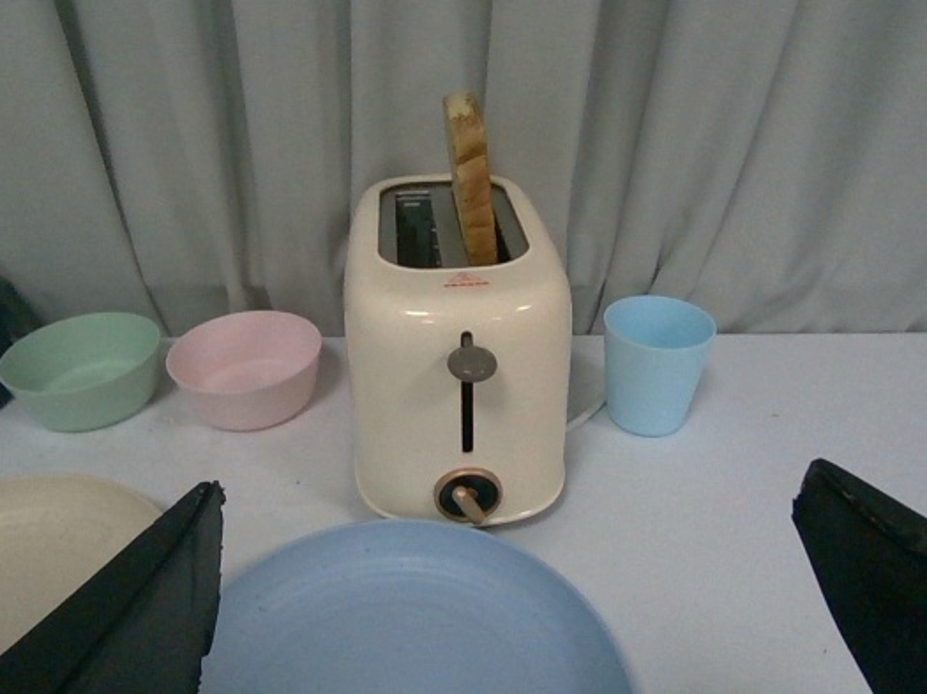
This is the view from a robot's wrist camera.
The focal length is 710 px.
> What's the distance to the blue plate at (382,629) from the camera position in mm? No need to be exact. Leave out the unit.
368
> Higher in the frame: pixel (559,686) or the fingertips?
the fingertips
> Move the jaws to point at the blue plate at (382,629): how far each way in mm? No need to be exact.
left by 31, down by 252
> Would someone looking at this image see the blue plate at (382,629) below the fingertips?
yes
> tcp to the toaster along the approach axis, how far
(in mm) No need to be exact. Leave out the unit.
232
